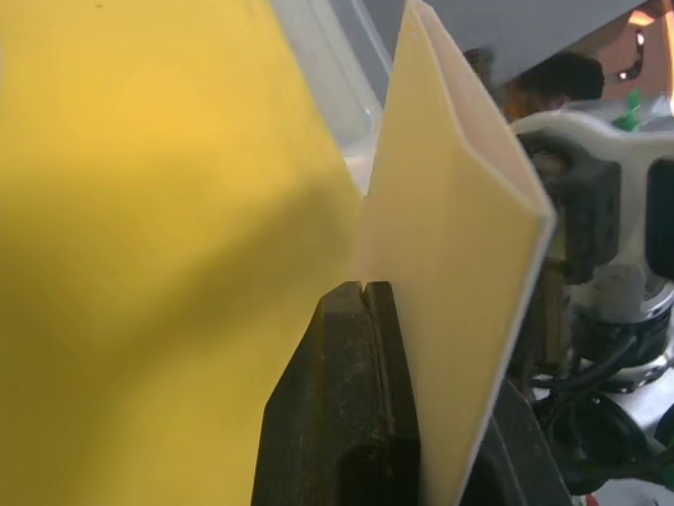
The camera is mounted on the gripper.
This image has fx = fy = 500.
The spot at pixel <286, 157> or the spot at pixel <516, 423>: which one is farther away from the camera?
The spot at pixel <286, 157>
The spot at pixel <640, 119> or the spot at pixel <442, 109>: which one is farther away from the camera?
The spot at pixel <640, 119>
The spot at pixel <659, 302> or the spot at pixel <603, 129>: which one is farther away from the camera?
The spot at pixel <659, 302>
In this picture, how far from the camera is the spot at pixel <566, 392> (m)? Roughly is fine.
0.32 metres
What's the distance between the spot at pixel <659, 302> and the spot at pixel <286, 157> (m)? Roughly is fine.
0.22 metres
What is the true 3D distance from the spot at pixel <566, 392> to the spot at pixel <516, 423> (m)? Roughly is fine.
0.29 metres
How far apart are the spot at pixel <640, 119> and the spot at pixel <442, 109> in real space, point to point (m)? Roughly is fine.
0.18 metres
